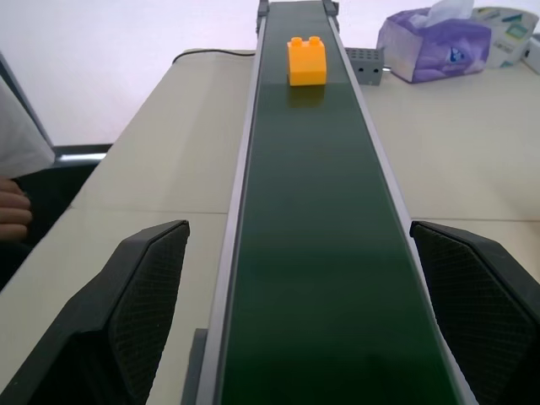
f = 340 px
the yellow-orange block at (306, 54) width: 0.030 m.
